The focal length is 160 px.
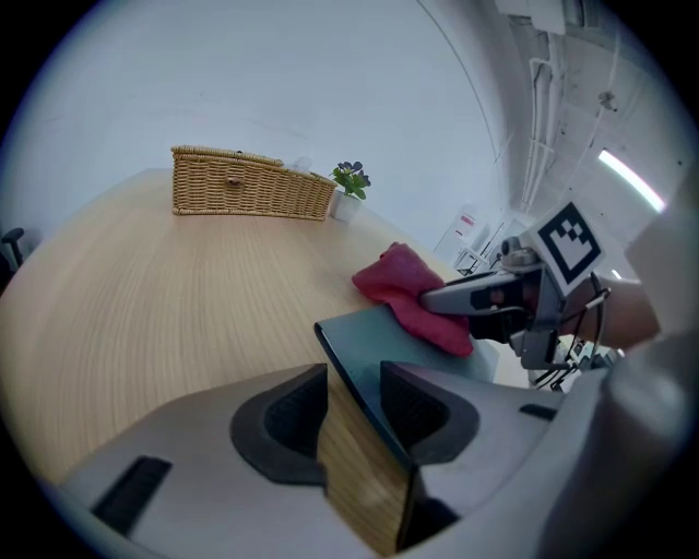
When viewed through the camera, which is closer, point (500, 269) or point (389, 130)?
point (500, 269)

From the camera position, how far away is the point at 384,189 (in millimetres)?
1068

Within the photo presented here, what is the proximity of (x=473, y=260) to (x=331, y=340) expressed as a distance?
3769mm

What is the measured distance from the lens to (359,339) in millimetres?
136

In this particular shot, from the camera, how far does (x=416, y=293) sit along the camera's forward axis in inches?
7.18

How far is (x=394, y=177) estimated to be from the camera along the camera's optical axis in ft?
3.41

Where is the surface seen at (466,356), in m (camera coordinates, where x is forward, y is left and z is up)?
(0.153, -0.132, -0.087)

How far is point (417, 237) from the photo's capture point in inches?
66.93

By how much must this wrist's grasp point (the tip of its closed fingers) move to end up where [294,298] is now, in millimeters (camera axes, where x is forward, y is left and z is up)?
(44, 62, 35)

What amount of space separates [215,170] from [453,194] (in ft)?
6.94

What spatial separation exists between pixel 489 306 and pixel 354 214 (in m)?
0.40

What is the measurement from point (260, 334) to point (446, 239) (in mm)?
2452

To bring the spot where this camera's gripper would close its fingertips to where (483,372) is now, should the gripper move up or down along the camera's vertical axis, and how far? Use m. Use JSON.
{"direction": "down", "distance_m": 0.052}

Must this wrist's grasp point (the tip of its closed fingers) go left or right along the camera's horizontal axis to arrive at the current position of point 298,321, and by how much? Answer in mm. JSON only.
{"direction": "left", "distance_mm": 52}

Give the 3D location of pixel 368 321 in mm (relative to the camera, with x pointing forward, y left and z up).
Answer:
(157, -18, -41)

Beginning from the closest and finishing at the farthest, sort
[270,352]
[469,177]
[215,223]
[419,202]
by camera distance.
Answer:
1. [270,352]
2. [215,223]
3. [419,202]
4. [469,177]

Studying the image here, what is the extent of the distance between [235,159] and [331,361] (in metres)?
0.29

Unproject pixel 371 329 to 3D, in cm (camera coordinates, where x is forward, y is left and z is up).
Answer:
(15.0, -2.0, -4.7)

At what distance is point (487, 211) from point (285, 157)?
347.5 centimetres

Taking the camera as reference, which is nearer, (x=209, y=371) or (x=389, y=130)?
(x=209, y=371)

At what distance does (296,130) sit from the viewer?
568mm

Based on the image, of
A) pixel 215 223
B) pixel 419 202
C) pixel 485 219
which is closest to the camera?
pixel 215 223

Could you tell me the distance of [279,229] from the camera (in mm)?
252

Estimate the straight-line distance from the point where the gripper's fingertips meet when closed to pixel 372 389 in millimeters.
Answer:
26

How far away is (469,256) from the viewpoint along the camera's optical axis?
276.4 cm

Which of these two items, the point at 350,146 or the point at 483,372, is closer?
the point at 483,372

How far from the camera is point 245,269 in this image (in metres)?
0.15
